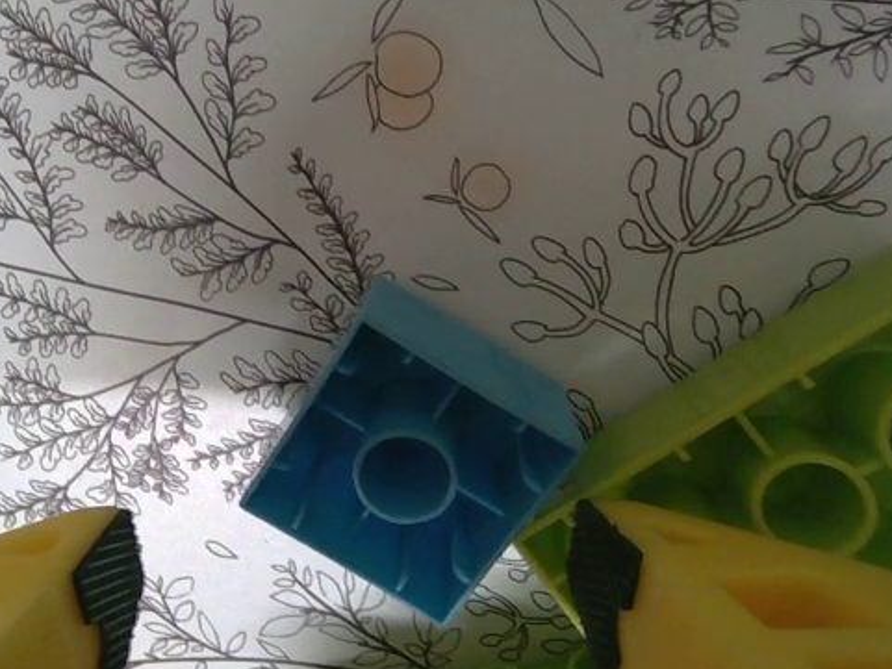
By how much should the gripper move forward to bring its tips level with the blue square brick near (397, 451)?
Looks like 1.0 cm.
